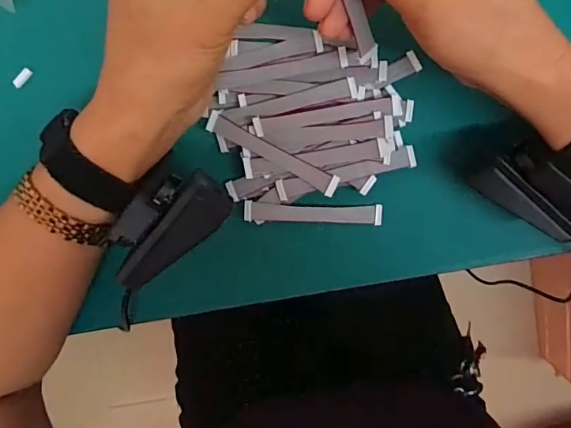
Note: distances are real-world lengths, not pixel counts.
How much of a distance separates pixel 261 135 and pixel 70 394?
1160 mm

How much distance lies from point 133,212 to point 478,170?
0.658 ft

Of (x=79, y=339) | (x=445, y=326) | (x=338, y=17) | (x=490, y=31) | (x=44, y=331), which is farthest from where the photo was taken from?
(x=79, y=339)

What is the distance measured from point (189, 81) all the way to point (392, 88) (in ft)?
0.44

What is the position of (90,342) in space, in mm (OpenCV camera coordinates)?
(-515, 340, 1241)

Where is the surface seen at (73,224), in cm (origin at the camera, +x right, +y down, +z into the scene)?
(-10.7, 0.5, 23.9)

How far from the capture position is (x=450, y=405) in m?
0.46

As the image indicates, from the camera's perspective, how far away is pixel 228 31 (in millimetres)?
201

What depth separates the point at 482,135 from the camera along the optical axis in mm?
268

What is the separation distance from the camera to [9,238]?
24.7cm

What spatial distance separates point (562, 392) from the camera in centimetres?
97.8

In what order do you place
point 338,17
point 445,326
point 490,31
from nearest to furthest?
point 490,31 < point 338,17 < point 445,326

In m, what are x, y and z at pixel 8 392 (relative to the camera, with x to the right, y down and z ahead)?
(-0.166, 0.107, 0.284)

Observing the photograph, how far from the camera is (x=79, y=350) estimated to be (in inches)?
48.11

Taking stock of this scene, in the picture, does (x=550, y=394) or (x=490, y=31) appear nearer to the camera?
(x=490, y=31)

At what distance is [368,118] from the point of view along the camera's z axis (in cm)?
27.3

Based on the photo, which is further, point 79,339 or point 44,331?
point 79,339

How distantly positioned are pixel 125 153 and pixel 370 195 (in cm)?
14.8

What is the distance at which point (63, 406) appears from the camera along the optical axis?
1.17 meters

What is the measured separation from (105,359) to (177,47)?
1224 millimetres

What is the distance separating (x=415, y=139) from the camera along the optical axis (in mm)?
283

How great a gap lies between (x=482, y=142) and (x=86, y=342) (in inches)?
48.01

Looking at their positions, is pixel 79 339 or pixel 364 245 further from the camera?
pixel 79 339
